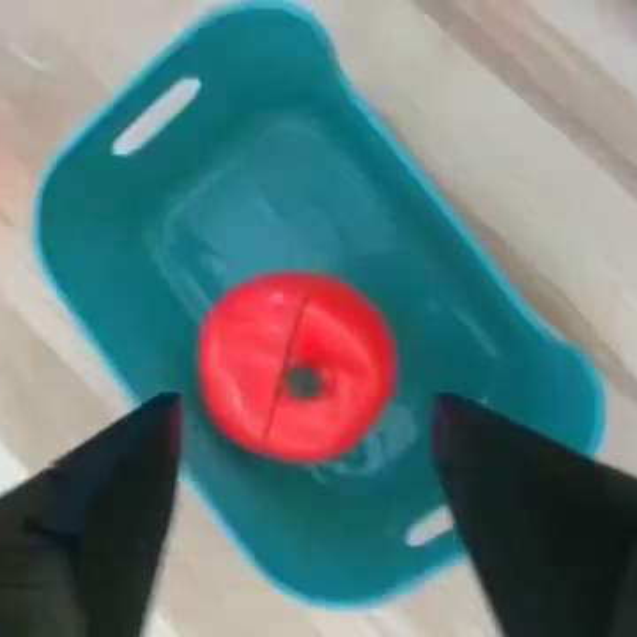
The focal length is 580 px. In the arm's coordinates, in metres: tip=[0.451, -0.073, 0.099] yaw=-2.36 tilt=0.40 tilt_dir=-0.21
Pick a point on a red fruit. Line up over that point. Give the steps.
Red fruit: pixel (296, 365)
Going straight down, the gripper lands at: (336, 394)
Error right in the image ≈ -0.011 m
Error up in the image ≈ 0.008 m
Image right, in the arm's axes = (cos(yaw), sin(yaw)) = (cos(-2.36), sin(-2.36)) = (-0.710, -0.704)
Image up, in the arm's axes = (-sin(yaw), cos(yaw)) = (0.704, -0.710)
Move = error right · image right + error up · image up = -0.011 · (-0.710, -0.704) + 0.008 · (0.704, -0.710) = (0.013, 0.002) m
Target = tip + move = (0.451, -0.073) + (0.013, 0.002) = (0.464, -0.071) m
Distance to move = √(0.013² + 0.002²) = 0.013 m
Already lined up (within 0.02 m)? 0.013 < 0.02, so yes
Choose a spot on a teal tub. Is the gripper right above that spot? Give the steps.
Teal tub: pixel (466, 337)
Going straight down, the gripper lands at: (336, 394)
Error right in the image ≈ 0.038 m
Error up in the image ≈ 0.013 m
Image right, in the arm's axes = (cos(yaw), sin(yaw)) = (cos(-2.36), sin(-2.36)) = (-0.710, -0.704)
Image up, in the arm's axes = (-sin(yaw), cos(yaw)) = (0.704, -0.710)
Move = error right · image right + error up · image up = 0.038 · (-0.710, -0.704) + 0.013 · (0.704, -0.710) = (-0.018, -0.036) m
Target = tip + move = (0.451, -0.073) + (-0.018, -0.036) = (0.433, -0.109) m
Distance to move = √((-0.018)² + (-0.036)²) = 0.040 m
Lined up (within 0.02 m)? 0.040 ≥ 0.02, so no
